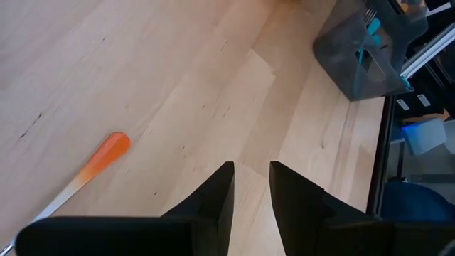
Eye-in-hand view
the orange-handled fork at (91, 168) L/R - left
the orange-handled fork at (91, 168) range from camera - 0.17 m
